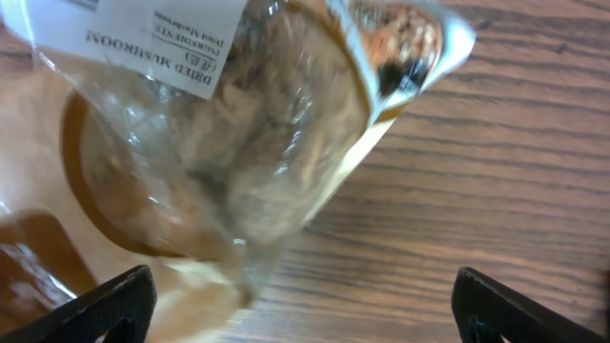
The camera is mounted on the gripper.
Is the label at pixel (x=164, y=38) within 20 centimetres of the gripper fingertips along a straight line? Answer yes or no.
Yes.
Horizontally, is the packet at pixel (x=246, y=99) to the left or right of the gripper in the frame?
left
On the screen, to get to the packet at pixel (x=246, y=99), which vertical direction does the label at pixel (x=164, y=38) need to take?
down
